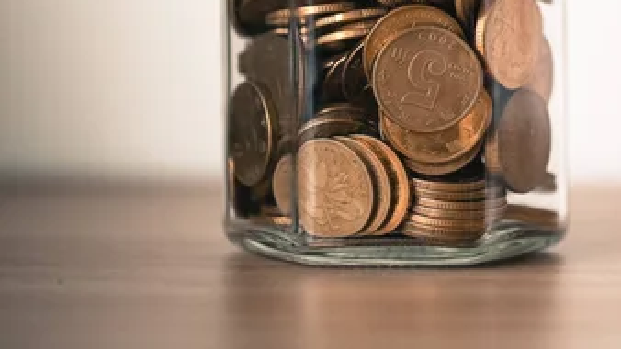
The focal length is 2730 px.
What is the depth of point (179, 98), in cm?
65.1
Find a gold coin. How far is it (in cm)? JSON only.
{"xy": [443, 138], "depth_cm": 51.9}
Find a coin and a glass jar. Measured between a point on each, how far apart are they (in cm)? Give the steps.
Coin: at (427, 79), depth ~ 51.8 cm
Glass jar: at (392, 43), depth ~ 51.8 cm
Gap across the image ~ 1.0 cm
Depth gap = 51.8 - 51.8 = 0.0 cm
Straight-line distance = sqrt(gap across the image**2 + depth gap**2) = sqrt(1.0**2 + 0.0**2) = 1.0 cm
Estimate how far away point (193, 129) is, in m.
0.65
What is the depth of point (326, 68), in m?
0.53
